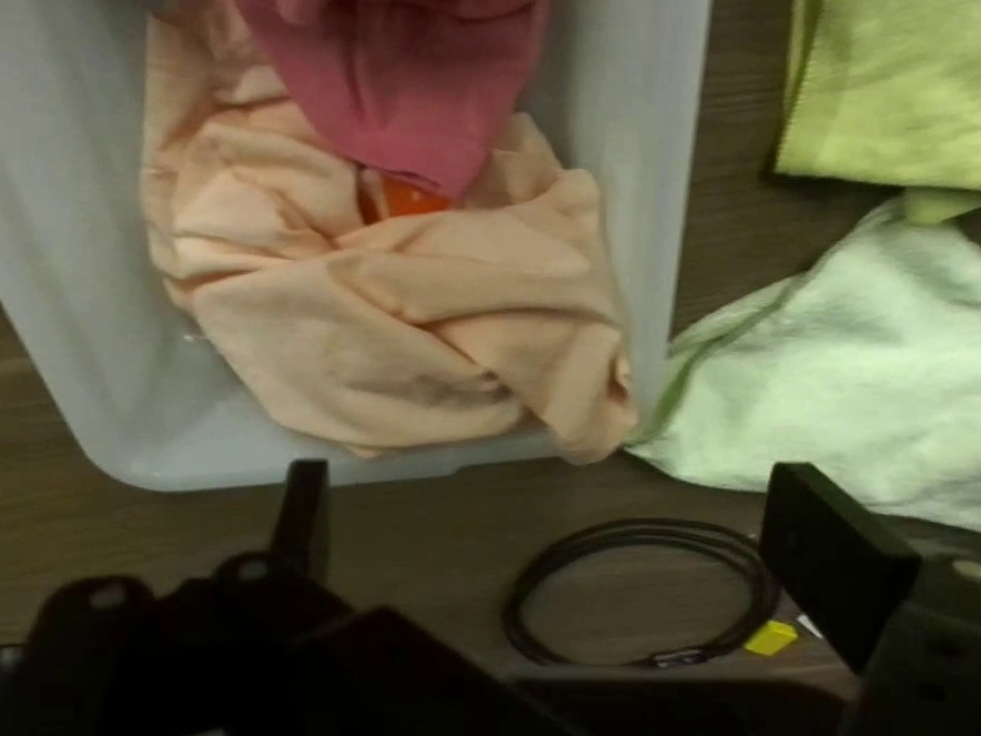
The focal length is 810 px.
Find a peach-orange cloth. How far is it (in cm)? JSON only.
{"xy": [415, 330], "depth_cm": 33.7}
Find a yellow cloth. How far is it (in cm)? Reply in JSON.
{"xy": [948, 63], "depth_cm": 33.9}
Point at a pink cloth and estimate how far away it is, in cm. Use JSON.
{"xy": [400, 49], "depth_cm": 34.0}
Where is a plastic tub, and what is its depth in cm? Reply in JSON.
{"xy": [6, 49], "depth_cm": 31.9}
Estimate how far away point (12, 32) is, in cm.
32.5
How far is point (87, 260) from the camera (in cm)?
37.1
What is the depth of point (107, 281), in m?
0.388
